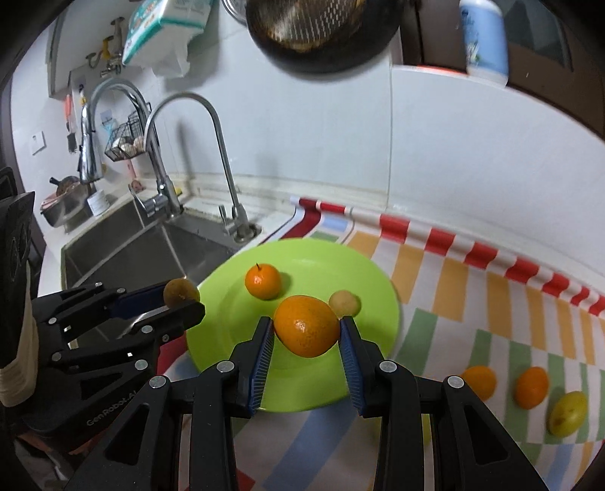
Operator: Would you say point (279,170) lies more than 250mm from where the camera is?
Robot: yes
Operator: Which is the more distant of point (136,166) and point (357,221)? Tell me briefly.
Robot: The farther one is point (136,166).
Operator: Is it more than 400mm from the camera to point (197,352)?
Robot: no
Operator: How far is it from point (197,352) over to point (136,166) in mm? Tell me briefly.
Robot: Just about 983mm.
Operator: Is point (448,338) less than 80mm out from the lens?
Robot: no
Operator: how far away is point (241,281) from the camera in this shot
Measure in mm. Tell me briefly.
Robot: About 276mm.
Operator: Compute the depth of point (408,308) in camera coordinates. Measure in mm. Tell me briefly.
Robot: 235mm or so.
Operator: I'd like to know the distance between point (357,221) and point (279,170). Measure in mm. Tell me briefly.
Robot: About 169mm apart.
